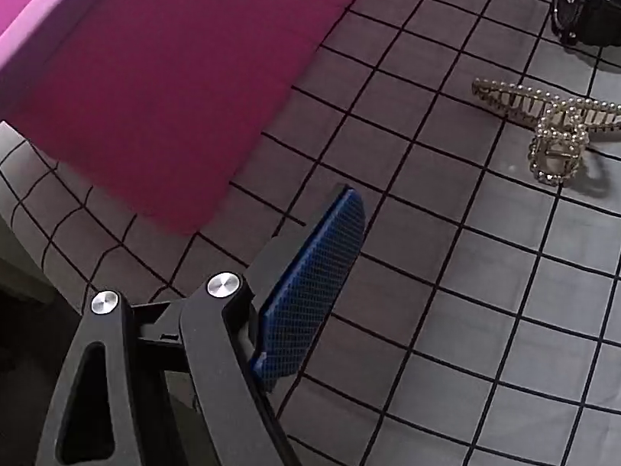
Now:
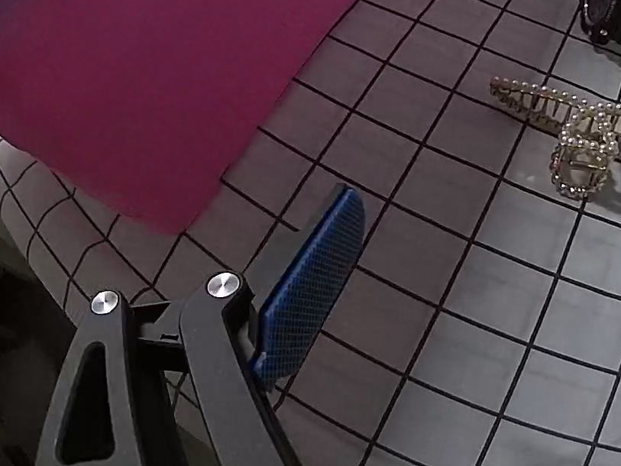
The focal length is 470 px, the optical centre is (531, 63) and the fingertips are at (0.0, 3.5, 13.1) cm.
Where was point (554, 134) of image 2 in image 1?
[530, 128]
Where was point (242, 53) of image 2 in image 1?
[249, 64]
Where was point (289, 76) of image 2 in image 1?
[289, 84]
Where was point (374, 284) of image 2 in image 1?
[377, 268]
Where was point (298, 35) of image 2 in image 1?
[295, 46]
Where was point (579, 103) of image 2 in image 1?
[552, 99]
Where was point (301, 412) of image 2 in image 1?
[315, 389]
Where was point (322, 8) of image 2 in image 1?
[316, 21]
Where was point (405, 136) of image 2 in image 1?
[397, 134]
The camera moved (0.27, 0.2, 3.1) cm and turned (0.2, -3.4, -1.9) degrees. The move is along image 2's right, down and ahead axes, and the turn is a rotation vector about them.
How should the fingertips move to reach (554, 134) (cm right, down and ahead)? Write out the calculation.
Match in image 1: (530, 128)
Lens distortion: small
With the camera's turn undone = (530, 128) rotated by (-0.2, 3.4, 1.9) degrees = (556, 130)
Shift in y = 130 - 134 = -4 px, too small to triangulate
Depth ≈ 27.6 cm
Right of the camera = (x - centre x) × depth / focal length = (554 - 531) × 27.6 / 470 = 1.4 cm
Down from the camera = (y - centre y) × depth / focal length = (134 - 63) × 27.6 / 470 = 4.2 cm
From the fingertips = (right, down, depth) - fingertips = (1.4, 4.2, 27.6) - (0.0, 3.5, 13.1) = (1.4, 0.7, 14.5) cm
If I closed now, would that point be between the fingertips? no
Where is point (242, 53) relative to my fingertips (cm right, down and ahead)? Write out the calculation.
Match in image 1: (249, 64)
Lens distortion: noticeable, but triangulation still works here
With the camera's turn undone = (249, 64) rotated by (-0.2, 3.4, 1.9) degrees = (286, 57)
Shift in x = 286 - 242 = 44 px
Pixels from centre = 286 - 531 = -245 px
Depth = (focal length × move right - pixels from centre × move ahead) / shift = (470 × 0.27 - (-245) × 3.1) / 44 = (126.9 - (-759.5)) / 44 = 886.4 / 44 = 20.1 cm
Right of the camera ≈ -14.3 cm
Down from the camera ≈ -0.5 cm
From the fingertips = (right, down, depth) - fingertips = (-14.3, -0.5, 20.1) - (0.0, 3.5, 13.1) = (-14.3, -4.0, 7.0) cm
If I closed now, would that point be between the fingertips? no
